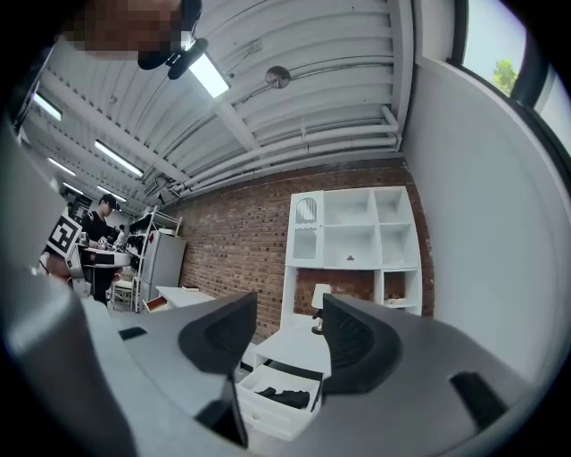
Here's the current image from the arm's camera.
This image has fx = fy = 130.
How much more remote from the camera is the spot at pixel <391, 126> than the spot at pixel <302, 352>? -> The front-to-back separation from the spot at pixel <302, 352> back to the spot at pixel <391, 126> is 0.35m.
how far away is the spot at pixel <381, 141> from the camera in this shot -> The range from the camera to the spot at pixel <381, 141> is 1.13m.
How far is the spot at pixel <231, 147> from me, looking through this camera? -> In this image, the depth of the spot at pixel <231, 147> is roughly 1.89m.
I'd like the distance from the camera to the spot at pixel <221, 244>. -> The camera is separated from the spot at pixel <221, 244> by 1.85m.
camera to the spot at pixel <257, 235> distance pls -> The spot at pixel <257, 235> lies at roughly 1.66m from the camera.
Tell me how far into the scene the spot at pixel <373, 122> sits, measured from the camera. -> Along the camera's viewing axis, the spot at pixel <373, 122> is 1.29m out.
